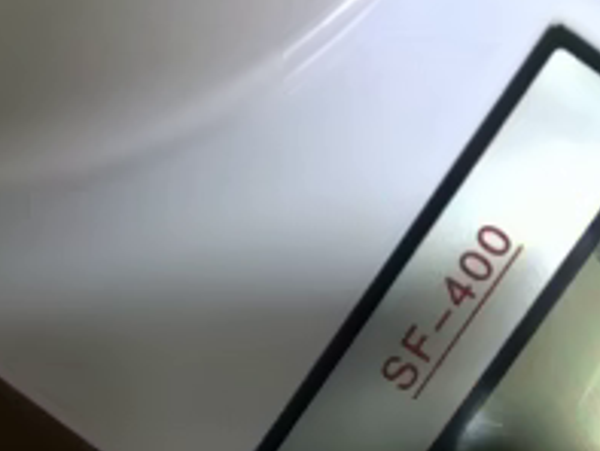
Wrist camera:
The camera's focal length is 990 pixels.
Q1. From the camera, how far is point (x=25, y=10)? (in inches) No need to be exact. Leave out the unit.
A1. 4

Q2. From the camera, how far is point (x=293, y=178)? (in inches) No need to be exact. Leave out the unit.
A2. 5

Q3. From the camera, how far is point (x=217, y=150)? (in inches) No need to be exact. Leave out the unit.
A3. 5

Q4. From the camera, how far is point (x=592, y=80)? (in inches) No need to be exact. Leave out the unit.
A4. 5

